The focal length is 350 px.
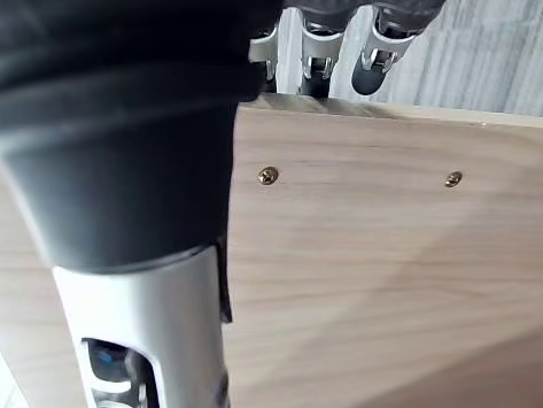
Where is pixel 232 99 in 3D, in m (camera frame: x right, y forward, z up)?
(-0.007, 0.062, 0.019)

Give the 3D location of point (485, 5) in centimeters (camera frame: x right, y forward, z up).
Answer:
(47.9, 77.0, 44.6)

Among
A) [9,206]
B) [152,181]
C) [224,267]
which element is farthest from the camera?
[9,206]

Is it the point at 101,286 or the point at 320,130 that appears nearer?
the point at 101,286

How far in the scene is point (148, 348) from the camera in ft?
0.26

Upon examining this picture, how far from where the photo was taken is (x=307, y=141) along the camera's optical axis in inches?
6.04

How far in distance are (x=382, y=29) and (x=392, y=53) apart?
0.02 m

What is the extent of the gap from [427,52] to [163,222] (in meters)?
0.99

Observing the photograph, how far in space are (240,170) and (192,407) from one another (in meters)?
0.09

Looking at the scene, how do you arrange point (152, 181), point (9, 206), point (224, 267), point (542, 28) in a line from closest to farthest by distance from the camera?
point (152, 181) < point (224, 267) < point (9, 206) < point (542, 28)

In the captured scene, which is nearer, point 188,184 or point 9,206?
point 188,184

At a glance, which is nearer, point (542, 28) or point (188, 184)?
point (188, 184)

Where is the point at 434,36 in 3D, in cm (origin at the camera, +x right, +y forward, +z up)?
(40.7, 86.1, 42.0)

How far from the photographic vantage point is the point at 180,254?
2.86 inches

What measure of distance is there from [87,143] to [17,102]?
0.55 inches

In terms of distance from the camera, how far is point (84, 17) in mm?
51

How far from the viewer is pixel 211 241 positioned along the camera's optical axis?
3.04 inches

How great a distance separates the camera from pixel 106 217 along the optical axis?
0.224 feet

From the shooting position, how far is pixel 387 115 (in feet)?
0.51

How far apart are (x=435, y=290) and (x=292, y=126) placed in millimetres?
161

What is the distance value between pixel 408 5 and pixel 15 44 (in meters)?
0.10

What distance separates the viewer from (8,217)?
0.14 meters

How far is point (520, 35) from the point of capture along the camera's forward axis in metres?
0.74
